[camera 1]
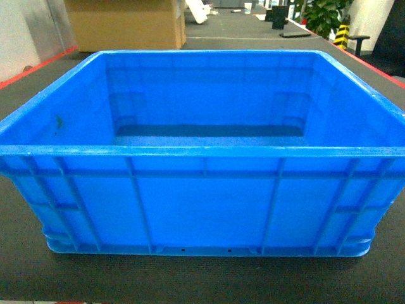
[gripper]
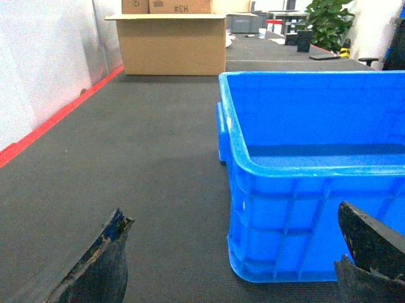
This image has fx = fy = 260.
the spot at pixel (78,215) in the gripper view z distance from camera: 40.2 centimetres
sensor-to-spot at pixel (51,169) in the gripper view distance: 51.3 centimetres
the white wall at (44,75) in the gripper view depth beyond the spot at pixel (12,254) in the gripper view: 40.1 centimetres
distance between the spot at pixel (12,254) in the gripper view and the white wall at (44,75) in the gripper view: 58.7 centimetres
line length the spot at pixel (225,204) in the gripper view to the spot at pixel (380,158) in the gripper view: 34.6 centimetres
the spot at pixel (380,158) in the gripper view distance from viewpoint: 52.0 centimetres
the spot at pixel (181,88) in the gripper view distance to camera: 97.8 centimetres
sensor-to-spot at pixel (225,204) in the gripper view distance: 42.1 centimetres
